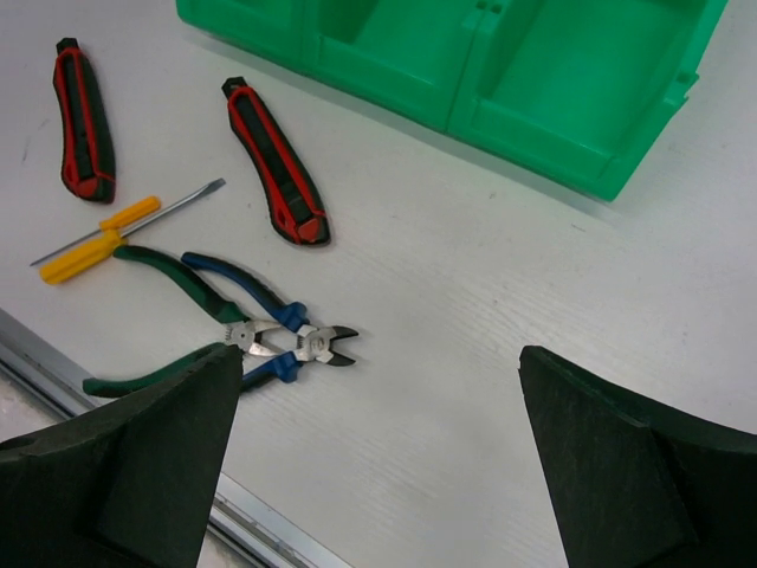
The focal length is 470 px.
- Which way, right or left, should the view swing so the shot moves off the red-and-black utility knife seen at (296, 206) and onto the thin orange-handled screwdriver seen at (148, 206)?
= left
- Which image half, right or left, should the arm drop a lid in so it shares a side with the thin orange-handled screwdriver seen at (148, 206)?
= left
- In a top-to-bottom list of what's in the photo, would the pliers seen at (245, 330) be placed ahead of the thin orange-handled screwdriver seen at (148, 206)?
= no
